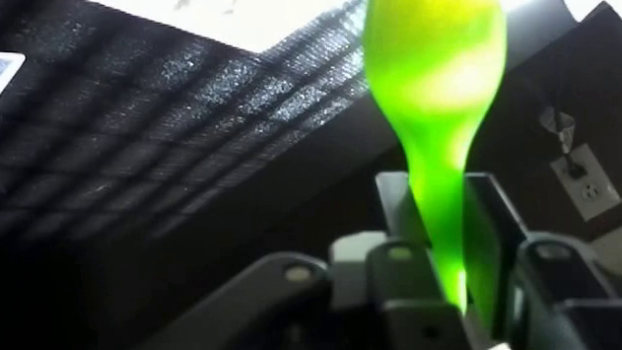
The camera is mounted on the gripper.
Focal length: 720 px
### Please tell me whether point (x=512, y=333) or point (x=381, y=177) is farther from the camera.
point (x=381, y=177)

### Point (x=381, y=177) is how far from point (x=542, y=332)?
60 millimeters

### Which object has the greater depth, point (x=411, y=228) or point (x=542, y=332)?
point (x=411, y=228)

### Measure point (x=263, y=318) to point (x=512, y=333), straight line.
50 millimeters

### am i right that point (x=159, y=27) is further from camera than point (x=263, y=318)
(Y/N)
Y

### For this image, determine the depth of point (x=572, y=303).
105 millimeters

